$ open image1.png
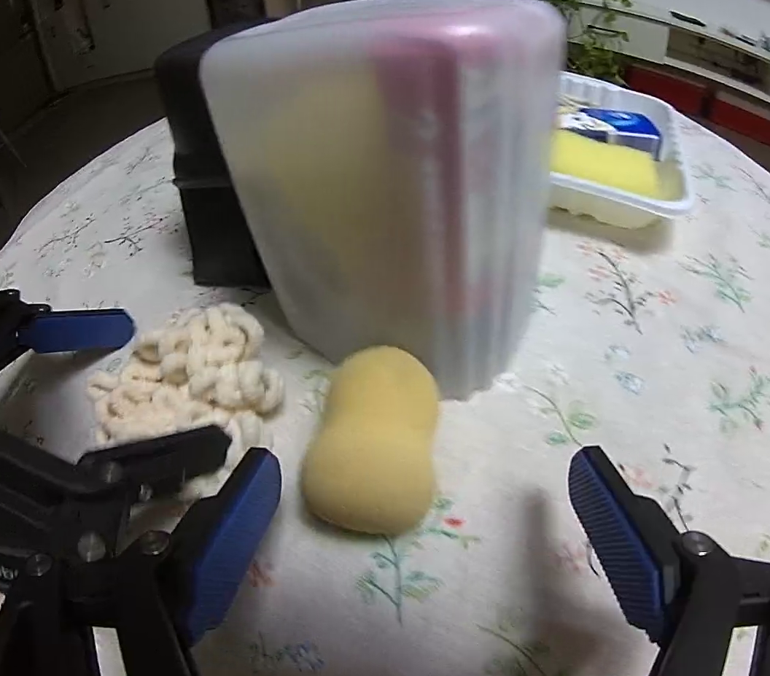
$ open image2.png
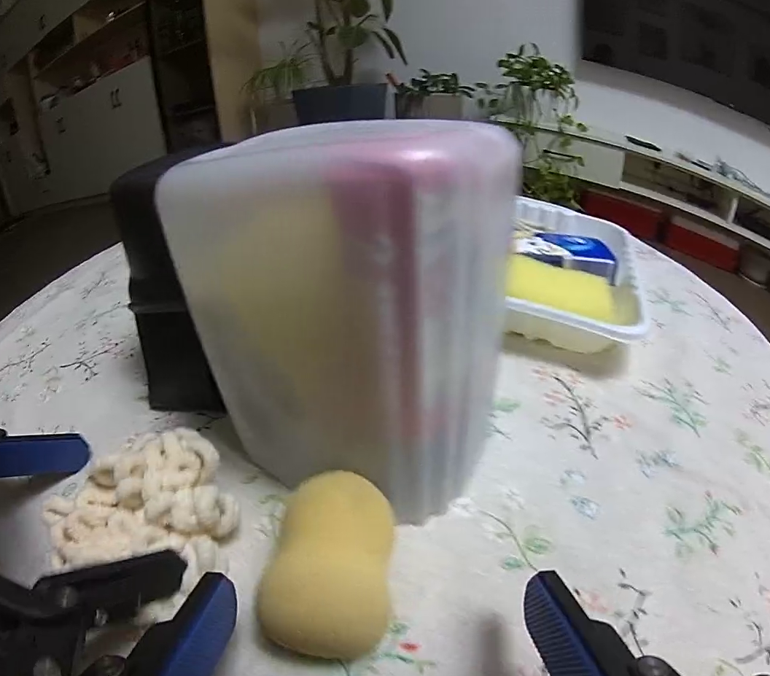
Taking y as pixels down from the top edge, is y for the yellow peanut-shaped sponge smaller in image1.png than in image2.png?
Yes.

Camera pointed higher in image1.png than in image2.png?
No.

